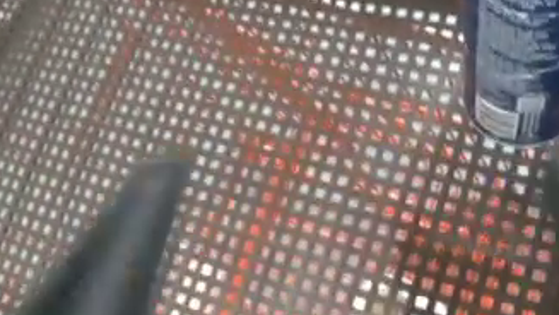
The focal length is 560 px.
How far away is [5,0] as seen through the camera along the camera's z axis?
47.4 centimetres

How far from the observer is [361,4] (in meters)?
0.368

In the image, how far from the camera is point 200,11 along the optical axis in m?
0.408

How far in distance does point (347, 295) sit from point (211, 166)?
122 mm

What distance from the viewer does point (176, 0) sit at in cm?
41.7

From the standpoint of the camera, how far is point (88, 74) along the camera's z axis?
0.422 meters

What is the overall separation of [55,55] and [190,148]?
0.145 meters

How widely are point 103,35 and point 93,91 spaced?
0.045 meters

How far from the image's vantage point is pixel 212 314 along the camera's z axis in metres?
0.330

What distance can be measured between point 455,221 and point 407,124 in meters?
0.065

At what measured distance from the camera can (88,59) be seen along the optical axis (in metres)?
0.427

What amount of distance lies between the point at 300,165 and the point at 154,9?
17.0 cm

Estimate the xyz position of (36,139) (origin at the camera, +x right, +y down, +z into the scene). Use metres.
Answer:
(-0.174, -0.012, 0.417)

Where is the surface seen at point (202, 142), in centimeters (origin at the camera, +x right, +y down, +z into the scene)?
(-4.9, -0.9, 37.2)

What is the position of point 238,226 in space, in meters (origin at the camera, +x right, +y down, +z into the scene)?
(-0.025, 0.043, 0.345)

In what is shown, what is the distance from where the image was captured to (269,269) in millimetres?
329

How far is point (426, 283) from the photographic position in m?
0.297
